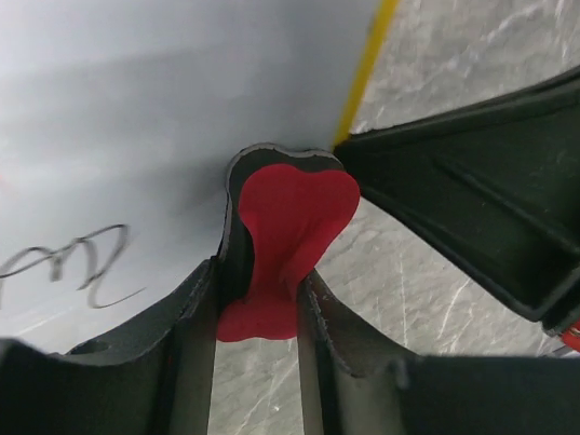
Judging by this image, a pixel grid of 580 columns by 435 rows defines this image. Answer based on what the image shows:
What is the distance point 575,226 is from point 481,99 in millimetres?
199

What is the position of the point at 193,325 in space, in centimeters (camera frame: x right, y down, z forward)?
(-2.2, 2.5, 9.6)

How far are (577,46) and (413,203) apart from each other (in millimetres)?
276

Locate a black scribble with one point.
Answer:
(55, 257)

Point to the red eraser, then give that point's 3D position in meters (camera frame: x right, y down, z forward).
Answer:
[295,219], at (0.001, 0.001, 0.122)

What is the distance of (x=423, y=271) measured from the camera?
0.320 meters

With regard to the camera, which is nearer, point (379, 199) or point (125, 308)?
point (379, 199)

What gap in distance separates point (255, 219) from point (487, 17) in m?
0.244

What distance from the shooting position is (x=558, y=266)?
12.0cm

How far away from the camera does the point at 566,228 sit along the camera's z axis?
12.0 centimetres

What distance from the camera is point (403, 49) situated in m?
0.256

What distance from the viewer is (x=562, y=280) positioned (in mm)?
117

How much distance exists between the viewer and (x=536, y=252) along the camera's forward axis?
125mm

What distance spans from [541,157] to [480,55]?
19.4cm

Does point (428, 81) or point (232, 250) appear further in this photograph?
point (428, 81)

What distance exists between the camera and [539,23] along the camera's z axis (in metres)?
0.295

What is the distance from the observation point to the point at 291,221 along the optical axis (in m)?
0.122

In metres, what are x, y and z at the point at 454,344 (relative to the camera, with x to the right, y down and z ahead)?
(0.140, 0.109, 0.363)
